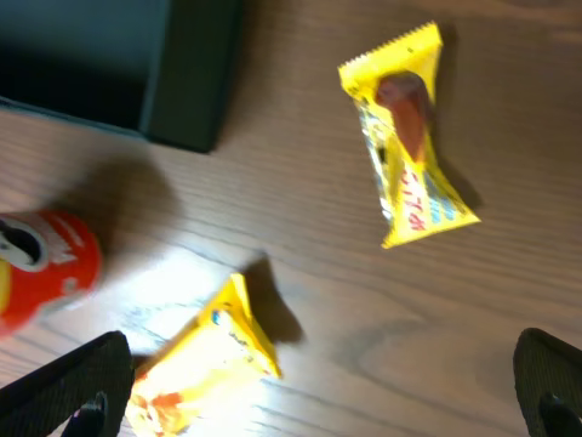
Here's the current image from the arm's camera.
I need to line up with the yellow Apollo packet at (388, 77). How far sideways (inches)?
1.5 inches right

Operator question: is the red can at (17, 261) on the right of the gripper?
no

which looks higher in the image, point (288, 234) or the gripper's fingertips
point (288, 234)

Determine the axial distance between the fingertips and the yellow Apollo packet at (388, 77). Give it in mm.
~147 millimetres

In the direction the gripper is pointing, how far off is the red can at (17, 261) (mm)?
~91 millimetres

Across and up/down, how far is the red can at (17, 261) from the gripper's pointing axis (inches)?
5.8 inches left, 1.1 inches down

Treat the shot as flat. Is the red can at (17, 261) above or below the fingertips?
above

